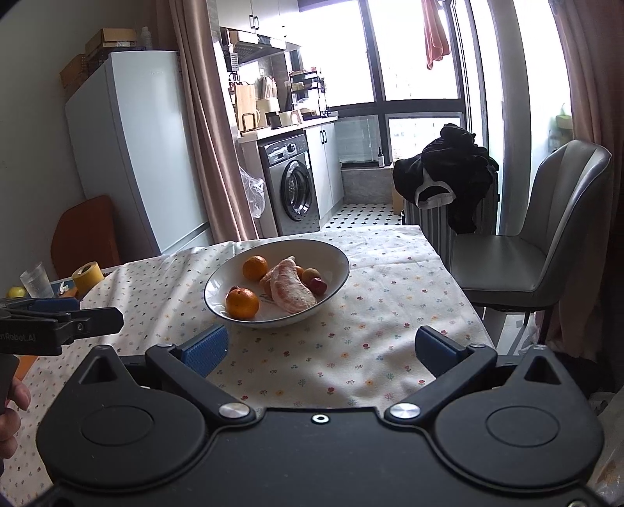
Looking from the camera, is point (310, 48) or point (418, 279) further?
point (310, 48)

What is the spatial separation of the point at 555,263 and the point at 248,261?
818 mm

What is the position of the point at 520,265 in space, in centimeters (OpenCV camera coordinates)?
(70.4, 2.8, 85.1)

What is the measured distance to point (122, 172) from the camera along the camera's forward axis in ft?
2.962

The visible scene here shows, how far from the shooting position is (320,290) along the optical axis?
1.246 feet

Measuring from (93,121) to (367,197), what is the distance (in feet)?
8.046

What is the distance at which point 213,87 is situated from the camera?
3.706 ft

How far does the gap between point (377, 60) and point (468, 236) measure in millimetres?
2042

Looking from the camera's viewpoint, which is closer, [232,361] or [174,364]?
[174,364]

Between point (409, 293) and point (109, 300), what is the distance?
0.549 m

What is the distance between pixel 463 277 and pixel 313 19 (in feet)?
9.233

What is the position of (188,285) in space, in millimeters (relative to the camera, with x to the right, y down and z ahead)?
(-231, 50, 472)

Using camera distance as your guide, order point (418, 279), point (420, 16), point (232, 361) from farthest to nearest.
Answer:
1. point (420, 16)
2. point (418, 279)
3. point (232, 361)

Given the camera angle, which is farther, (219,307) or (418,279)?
(418,279)

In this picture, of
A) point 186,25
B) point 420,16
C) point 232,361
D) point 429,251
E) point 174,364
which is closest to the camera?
point 174,364

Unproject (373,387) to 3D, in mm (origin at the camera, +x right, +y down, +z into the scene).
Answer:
(49, 121, 249)

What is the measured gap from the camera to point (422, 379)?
0.248 m

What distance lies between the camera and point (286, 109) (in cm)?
261.6

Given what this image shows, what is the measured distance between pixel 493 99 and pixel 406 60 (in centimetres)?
120.6

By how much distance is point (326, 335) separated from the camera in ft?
1.074

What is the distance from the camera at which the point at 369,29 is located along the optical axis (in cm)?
205.1

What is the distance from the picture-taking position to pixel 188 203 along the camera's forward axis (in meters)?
1.179

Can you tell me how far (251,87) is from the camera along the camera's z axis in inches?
61.79
